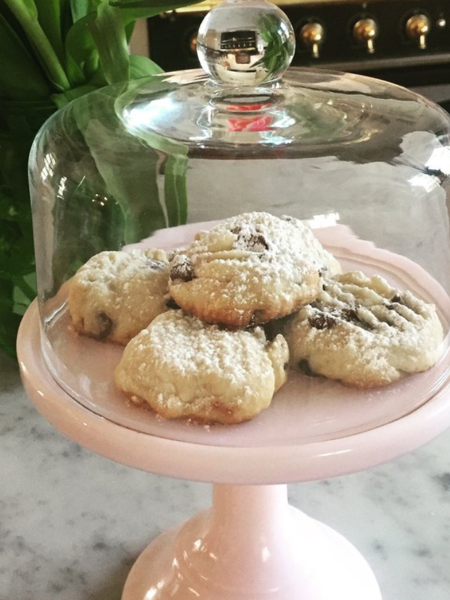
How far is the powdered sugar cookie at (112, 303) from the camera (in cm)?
52.2
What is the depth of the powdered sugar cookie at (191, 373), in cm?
44.4
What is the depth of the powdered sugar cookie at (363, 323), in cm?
47.9
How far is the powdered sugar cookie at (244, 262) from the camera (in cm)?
48.8
